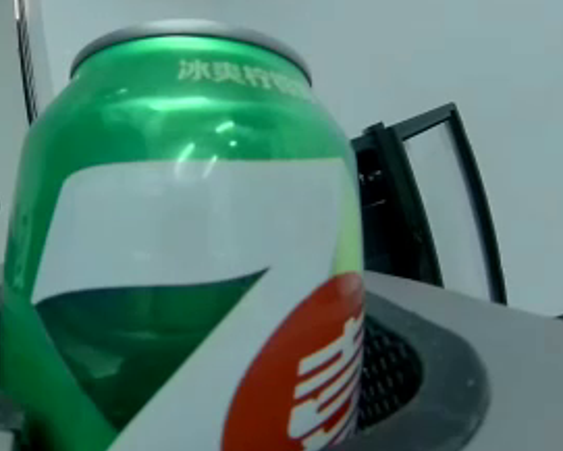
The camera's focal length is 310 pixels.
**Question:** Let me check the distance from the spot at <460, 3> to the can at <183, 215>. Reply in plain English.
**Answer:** Close to 141.6 centimeters.

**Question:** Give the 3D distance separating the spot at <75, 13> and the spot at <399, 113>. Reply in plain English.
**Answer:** roughly 137.5 centimeters

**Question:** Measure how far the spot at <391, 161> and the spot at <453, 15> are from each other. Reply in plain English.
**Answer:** The distance is about 81.1 centimeters.

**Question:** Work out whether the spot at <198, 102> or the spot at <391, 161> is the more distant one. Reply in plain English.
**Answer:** The spot at <391, 161> is more distant.

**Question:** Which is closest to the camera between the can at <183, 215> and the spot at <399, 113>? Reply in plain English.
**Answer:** The can at <183, 215> is closest.

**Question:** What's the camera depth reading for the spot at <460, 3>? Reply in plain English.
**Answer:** I'd say 98.5 centimeters.

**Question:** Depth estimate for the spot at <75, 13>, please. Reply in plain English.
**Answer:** It's roughly 77.6 centimeters from the lens.

